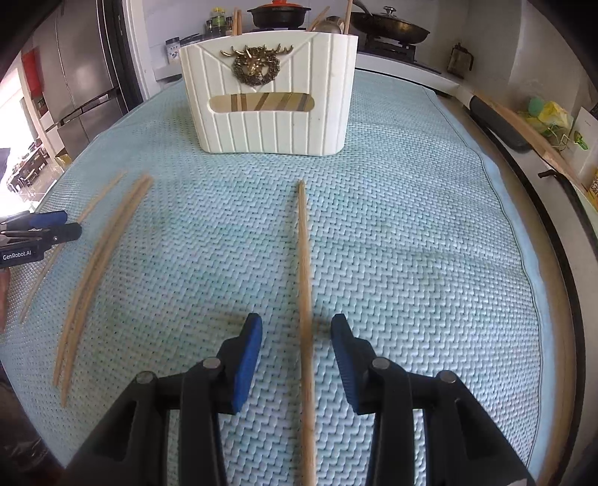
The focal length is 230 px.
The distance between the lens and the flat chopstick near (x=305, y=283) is 139 mm.
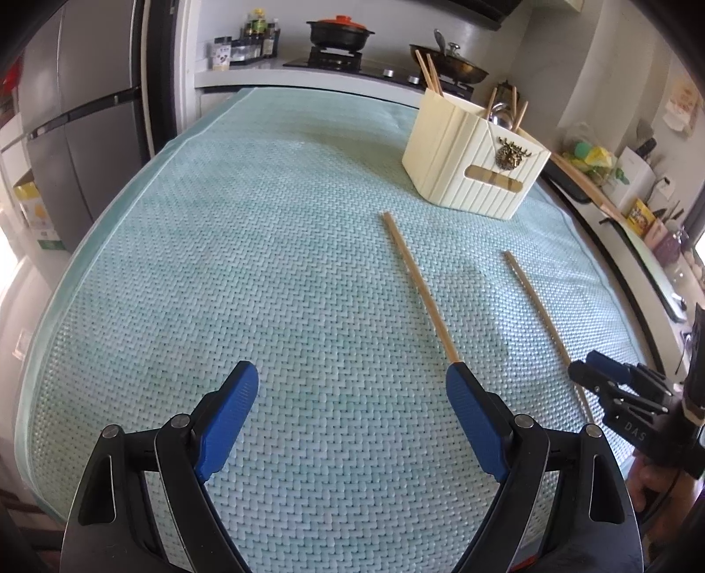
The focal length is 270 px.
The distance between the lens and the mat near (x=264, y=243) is 219 mm.
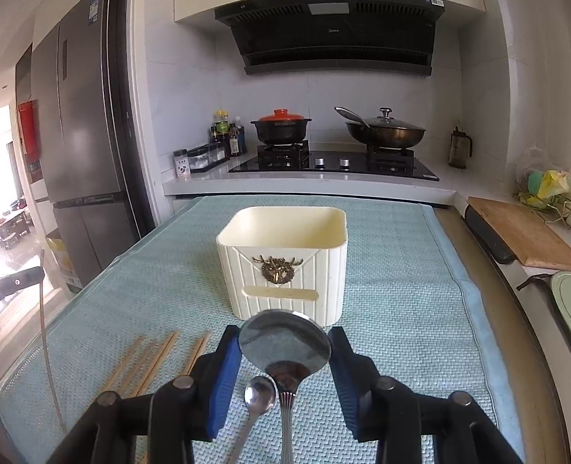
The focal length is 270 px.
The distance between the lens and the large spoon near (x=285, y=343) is 103 mm.
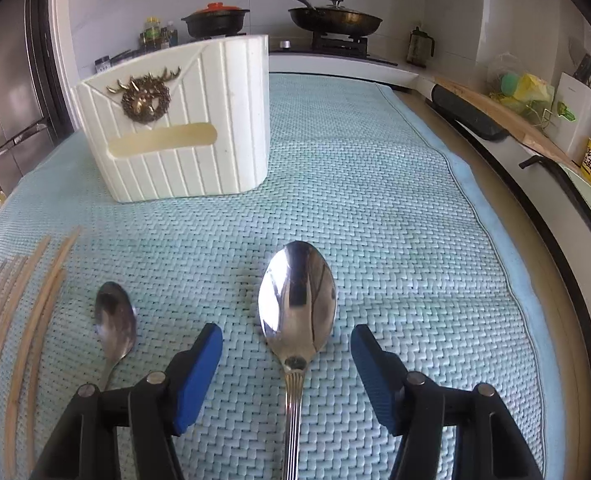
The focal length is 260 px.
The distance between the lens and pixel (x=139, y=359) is 111 mm.
